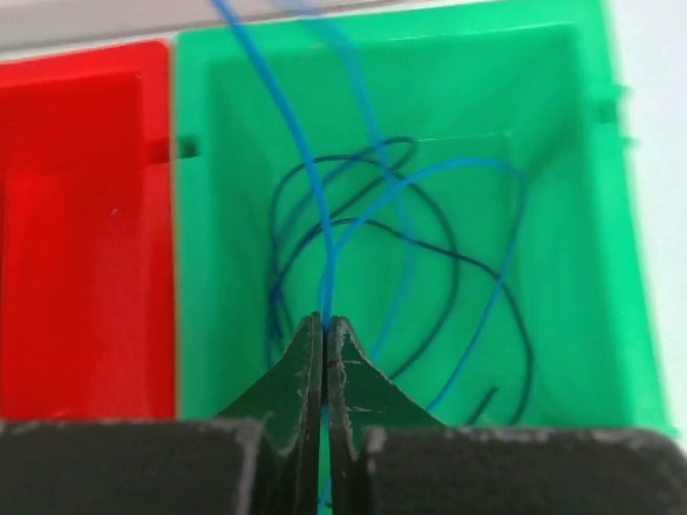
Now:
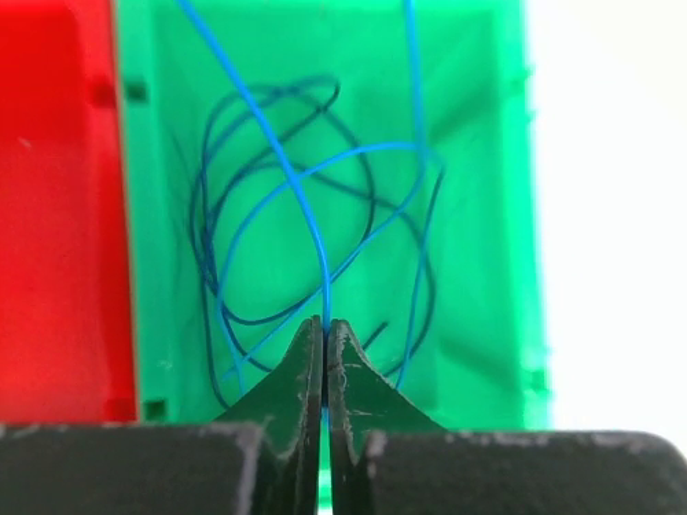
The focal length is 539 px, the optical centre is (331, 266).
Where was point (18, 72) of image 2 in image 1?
[101, 142]
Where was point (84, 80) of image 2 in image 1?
[143, 141]
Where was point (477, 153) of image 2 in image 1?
[567, 191]
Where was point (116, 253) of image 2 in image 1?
[164, 309]
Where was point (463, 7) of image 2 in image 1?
[536, 31]
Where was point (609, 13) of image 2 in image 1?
out of view
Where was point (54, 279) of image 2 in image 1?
[130, 342]
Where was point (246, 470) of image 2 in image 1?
on the gripper
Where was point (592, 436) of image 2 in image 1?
on the gripper
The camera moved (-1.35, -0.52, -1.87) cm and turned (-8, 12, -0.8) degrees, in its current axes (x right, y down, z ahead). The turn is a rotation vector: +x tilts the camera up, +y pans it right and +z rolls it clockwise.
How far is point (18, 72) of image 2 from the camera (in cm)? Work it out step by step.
Match in image 1: (101, 142)
Lens distortion: small
Without the rotation = (101, 142) rotated by (8, -12, 0.8) degrees = (-61, 33)
Disparity in x = -61 − 18 = -79 px
Pixels from centre = -61 − 331 = -392 px
Depth = (focal length × move right − pixels from centre × move ahead) / disparity = (539 × (-1.35) − (-392) × (-1.87)) / (-79) = (-727.65 − 733.04) / (-79) = -1460.69 / (-79) = 18.5 cm
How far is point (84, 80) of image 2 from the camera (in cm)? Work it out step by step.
Match in image 1: (143, 141)
Lens distortion: small
Without the rotation = (143, 141) rotated by (8, -12, 0.8) degrees = (-6, 36)
Disparity in x = -6 − 84 = -90 px
Pixels from centre = -6 − 331 = -337 px
Depth = (focal length × move right − pixels from centre × move ahead) / disparity = (539 × (-1.35) − (-337) × (-1.87)) / (-90) = (-727.65 − 630.19) / (-90) = -1357.84 / (-90) = 15.1 cm
